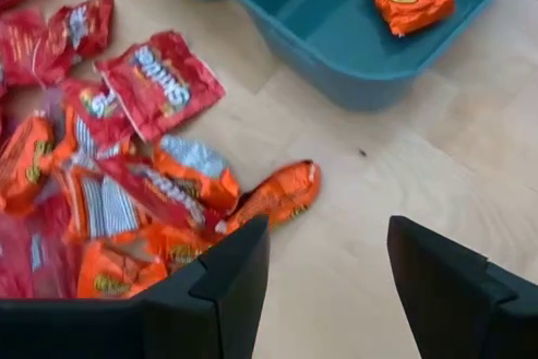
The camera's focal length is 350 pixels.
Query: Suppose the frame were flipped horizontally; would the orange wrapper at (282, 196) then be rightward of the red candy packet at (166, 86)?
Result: no
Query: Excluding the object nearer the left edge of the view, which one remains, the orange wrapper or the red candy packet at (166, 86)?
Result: the orange wrapper
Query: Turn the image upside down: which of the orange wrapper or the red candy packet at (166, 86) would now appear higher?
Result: the orange wrapper
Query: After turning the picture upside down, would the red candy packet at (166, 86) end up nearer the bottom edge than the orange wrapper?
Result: yes
